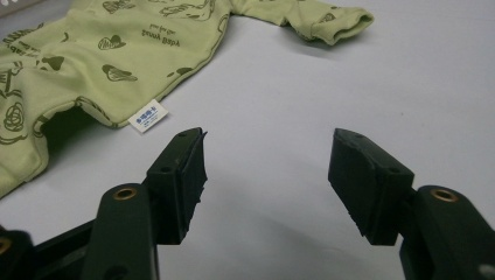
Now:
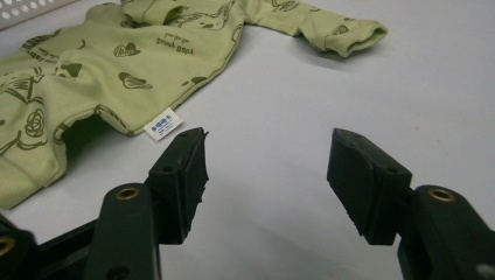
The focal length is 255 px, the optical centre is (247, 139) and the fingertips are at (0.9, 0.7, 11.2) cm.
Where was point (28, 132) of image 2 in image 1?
[7, 126]
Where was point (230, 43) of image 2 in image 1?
[216, 34]
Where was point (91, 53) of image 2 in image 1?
[74, 46]
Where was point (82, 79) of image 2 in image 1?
[64, 73]
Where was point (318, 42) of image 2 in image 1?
[304, 31]
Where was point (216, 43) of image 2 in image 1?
[202, 34]
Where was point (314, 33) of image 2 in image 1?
[301, 21]
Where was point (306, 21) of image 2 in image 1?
[293, 10]
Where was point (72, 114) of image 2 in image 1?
[52, 106]
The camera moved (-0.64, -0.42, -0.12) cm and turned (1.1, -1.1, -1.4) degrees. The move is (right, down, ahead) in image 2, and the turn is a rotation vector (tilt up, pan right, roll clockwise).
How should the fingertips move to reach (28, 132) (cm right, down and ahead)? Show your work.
Match in image 1: (7, 126)
Lens distortion: small
Corrected for the turn = (7, 126) rotated by (-1.1, 1.1, 1.4) degrees = (17, 125)
Parallax in x = 17 - 28 = -11 px
Pixels from centre = 17 - 247 = -230 px
Depth = (focal length * move right - pixels from centre * move ahead) / parallax = (255 * (-0.64) - (-230) * (-0.12)) / (-11) = (-163.2 - 27.6) / (-11) = -190.8 / (-11) = 17.3 cm
Right of the camera: about -15.0 cm
Down from the camera: about -0.5 cm
From the fingertips = (right, down, depth) - fingertips = (-15.0, -0.5, 17.3) - (0.9, 0.7, 11.2) = (-15.9, -1.2, 6.1) cm
Is that point where the fingertips would close? no
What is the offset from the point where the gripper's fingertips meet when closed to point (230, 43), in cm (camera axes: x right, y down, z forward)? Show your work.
Match in image 1: (216, 34)
Lens distortion: small
Corrected for the turn = (216, 34) rotated by (-1.1, 1.1, 1.4) degrees = (224, 39)
Parallax in x = 224 - 230 = -6 px, too small to triangulate
Estimated depth: about 26.0 cm
Right of the camera = (x - centre x) * depth / focal length = (230 - 247) * 26.0 / 255 = -1.7 cm
Down from the camera = (y - centre y) * depth / focal length = (43 - 139) * 26.0 / 255 = -9.8 cm
From the fingertips = (right, down, depth) - fingertips = (-1.7, -9.8, 26.0) - (0.9, 0.7, 11.2) = (-2.6, -10.5, 14.8) cm
Is that point where the fingertips would close? no
